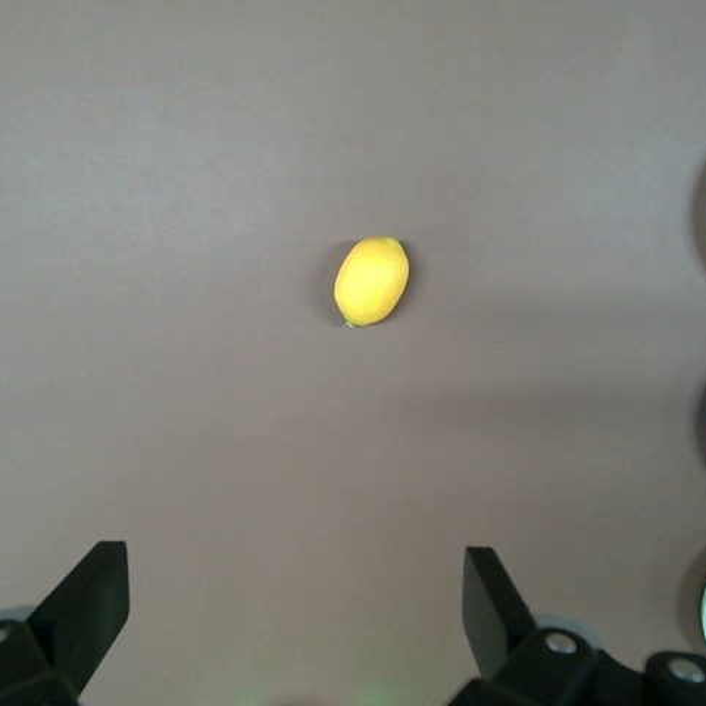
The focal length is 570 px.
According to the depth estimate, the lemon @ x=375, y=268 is 20 inches from the camera.
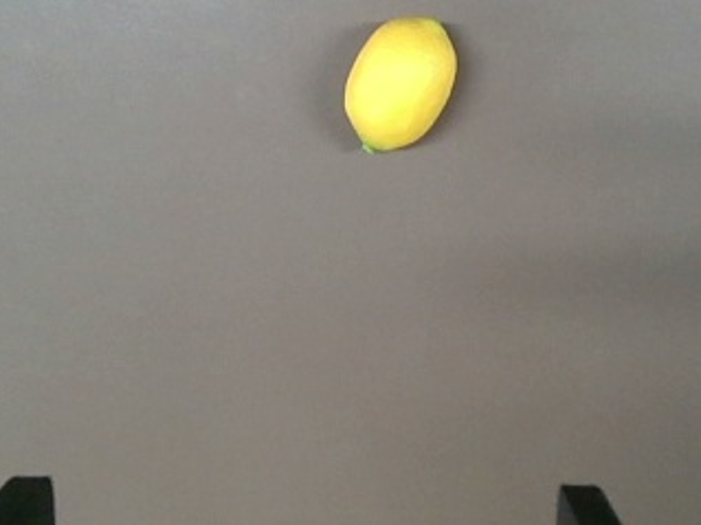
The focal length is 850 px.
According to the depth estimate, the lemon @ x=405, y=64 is 20 inches from the camera.
